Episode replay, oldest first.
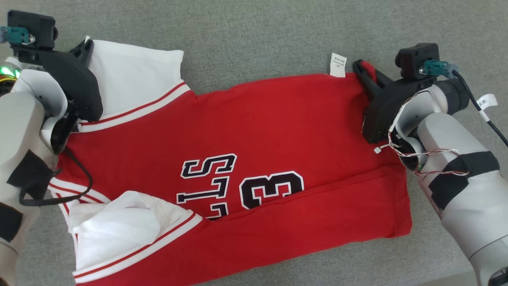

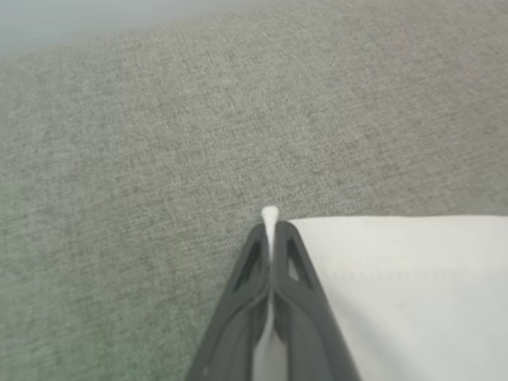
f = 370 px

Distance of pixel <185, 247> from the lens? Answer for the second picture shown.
0.091 m
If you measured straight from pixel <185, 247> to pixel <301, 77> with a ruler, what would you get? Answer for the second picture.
0.067 m
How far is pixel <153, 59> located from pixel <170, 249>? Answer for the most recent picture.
0.066 m
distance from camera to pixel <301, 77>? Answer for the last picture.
0.121 m
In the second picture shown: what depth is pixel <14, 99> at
0.113 m
